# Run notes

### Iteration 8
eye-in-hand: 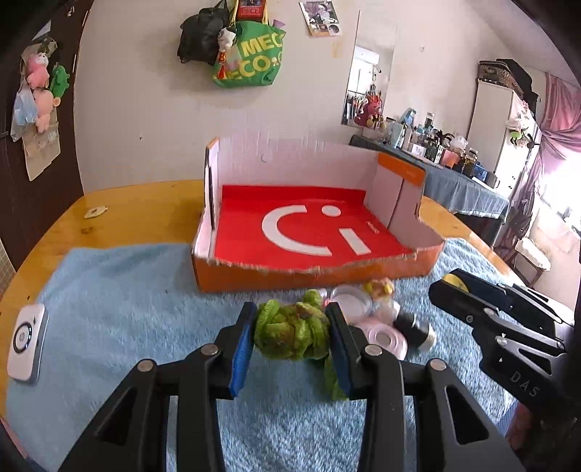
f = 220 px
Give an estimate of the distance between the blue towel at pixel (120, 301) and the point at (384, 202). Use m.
The direct distance between the blue towel at pixel (120, 301) and the point at (384, 202) works out to 0.390 meters.
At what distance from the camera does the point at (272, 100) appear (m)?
The camera sees the point at (272, 100) at a depth of 1.031 meters.

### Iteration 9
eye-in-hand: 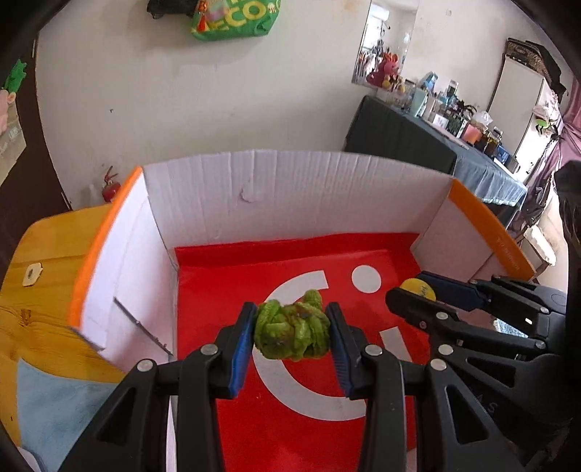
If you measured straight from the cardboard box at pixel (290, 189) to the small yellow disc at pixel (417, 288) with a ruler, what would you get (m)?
Measured point to point, the cardboard box at pixel (290, 189) and the small yellow disc at pixel (417, 288) are 0.111 meters apart.
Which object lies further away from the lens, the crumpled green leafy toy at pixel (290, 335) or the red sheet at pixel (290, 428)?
Of the pair the crumpled green leafy toy at pixel (290, 335) and the red sheet at pixel (290, 428), the one farther out is the red sheet.

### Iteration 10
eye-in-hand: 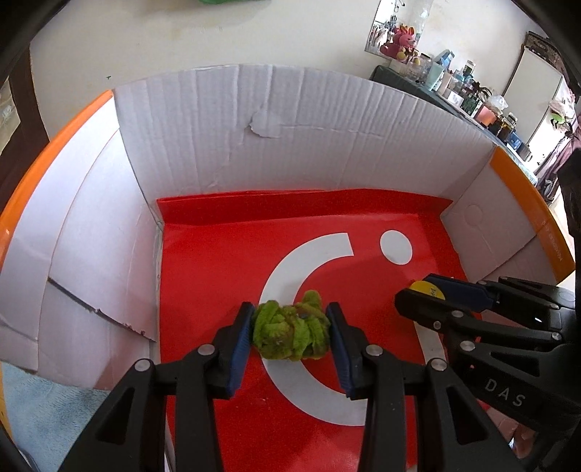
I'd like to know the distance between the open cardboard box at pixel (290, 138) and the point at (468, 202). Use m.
The open cardboard box at pixel (290, 138) and the point at (468, 202) are 0.182 meters apart.

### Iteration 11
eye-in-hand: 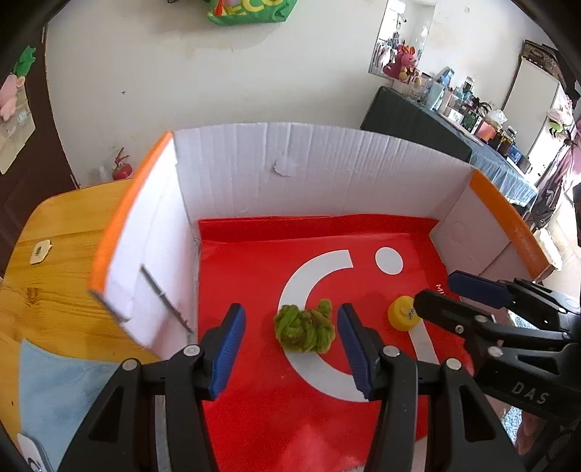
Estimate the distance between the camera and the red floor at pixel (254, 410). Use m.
The depth of the red floor at pixel (254, 410) is 0.117 meters.
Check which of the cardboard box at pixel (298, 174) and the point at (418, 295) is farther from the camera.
Between the cardboard box at pixel (298, 174) and the point at (418, 295), the object deeper in the scene is the cardboard box at pixel (298, 174).
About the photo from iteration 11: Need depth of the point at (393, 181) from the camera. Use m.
The range from the camera to the point at (393, 181) is 0.174 meters.
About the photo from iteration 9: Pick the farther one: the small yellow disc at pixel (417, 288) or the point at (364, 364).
For the small yellow disc at pixel (417, 288) versus the point at (364, 364), the deeper object is the small yellow disc at pixel (417, 288).

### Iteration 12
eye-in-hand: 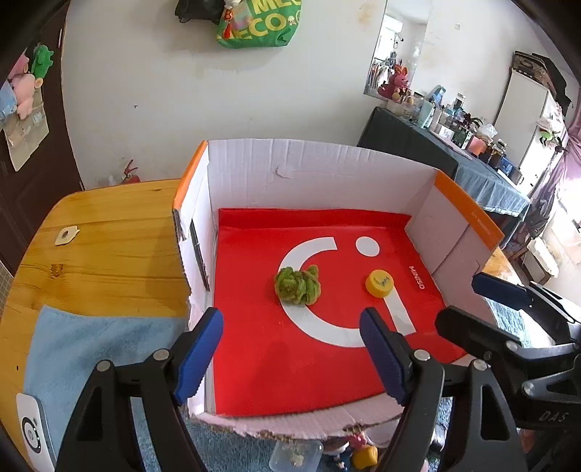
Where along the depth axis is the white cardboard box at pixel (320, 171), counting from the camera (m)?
The distance from the camera to the white cardboard box at pixel (320, 171) is 0.222 meters.
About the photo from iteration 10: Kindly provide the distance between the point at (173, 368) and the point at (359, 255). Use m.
The estimated distance from the point at (359, 255) to the point at (173, 368) is 0.137 meters.
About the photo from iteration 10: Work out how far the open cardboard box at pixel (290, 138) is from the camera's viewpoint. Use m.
The z-distance from the camera to the open cardboard box at pixel (290, 138) is 0.112 meters.
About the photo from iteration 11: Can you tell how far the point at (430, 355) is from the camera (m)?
The photo places the point at (430, 355) at a depth of 0.149 meters.
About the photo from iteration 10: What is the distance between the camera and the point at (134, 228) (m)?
The distance from the camera to the point at (134, 228) comes out to 0.100 meters.
